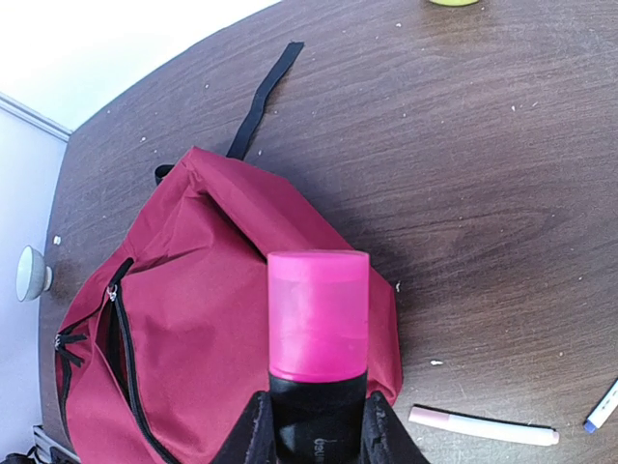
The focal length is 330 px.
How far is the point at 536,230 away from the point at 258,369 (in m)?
0.240

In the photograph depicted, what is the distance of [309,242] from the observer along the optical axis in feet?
0.740

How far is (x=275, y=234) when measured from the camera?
0.239m

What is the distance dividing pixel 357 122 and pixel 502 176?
0.487 feet

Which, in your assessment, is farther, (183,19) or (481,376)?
(183,19)

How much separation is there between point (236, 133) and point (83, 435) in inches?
16.41

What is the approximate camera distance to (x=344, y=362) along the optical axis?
7.8 cm

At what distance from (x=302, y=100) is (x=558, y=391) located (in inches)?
14.74

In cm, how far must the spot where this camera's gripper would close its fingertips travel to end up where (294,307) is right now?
3.9

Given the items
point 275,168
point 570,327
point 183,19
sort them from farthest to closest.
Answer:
point 183,19 > point 275,168 > point 570,327

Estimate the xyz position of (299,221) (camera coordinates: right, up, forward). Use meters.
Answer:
(-0.010, 0.006, 0.241)

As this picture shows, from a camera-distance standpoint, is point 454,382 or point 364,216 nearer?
point 454,382

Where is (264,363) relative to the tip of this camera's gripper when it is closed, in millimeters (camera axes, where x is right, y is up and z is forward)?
(-37, -42, 129)

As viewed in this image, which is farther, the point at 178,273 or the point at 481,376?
the point at 178,273

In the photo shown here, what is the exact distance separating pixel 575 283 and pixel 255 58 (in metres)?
0.451

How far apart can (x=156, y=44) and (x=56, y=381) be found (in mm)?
587

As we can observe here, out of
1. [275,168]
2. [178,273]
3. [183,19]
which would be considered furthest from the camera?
[183,19]

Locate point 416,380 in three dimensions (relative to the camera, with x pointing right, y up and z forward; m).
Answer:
(0.080, -0.117, 0.228)

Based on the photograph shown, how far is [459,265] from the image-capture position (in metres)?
0.239

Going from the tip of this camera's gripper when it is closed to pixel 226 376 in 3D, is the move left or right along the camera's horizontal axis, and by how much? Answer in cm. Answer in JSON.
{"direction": "left", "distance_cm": 6.9}

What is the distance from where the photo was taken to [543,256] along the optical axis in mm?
212

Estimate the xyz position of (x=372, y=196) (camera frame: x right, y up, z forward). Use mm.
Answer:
(52, 29, 285)

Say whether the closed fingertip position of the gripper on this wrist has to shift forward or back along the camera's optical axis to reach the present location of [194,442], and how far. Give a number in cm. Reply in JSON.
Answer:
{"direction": "forward", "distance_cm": 10.4}

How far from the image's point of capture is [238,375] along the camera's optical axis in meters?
0.226

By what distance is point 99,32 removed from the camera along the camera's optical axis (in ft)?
1.444

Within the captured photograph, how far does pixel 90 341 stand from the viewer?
336 mm

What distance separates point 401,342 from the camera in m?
0.242
